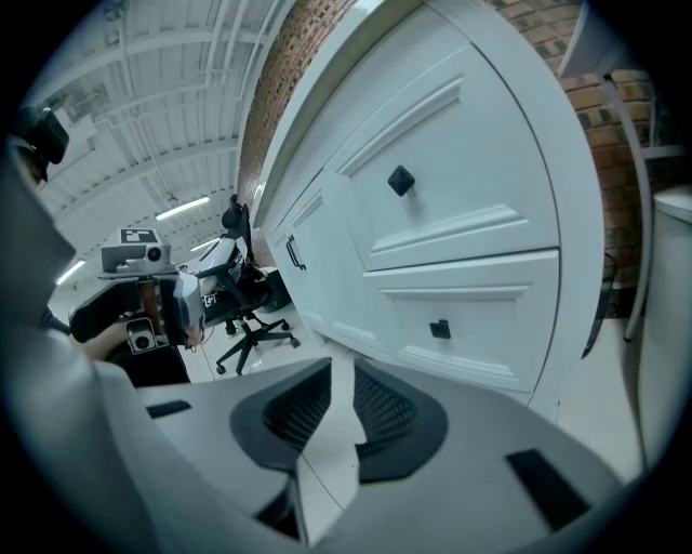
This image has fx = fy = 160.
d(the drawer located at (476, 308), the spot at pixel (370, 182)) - 23.4 centimeters.
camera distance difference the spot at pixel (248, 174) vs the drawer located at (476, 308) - 170.4 centimeters.
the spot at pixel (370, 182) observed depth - 22.6 centimeters.
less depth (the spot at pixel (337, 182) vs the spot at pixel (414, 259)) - The spot at pixel (414, 259).
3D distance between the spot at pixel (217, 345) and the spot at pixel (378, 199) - 202.8 centimeters.
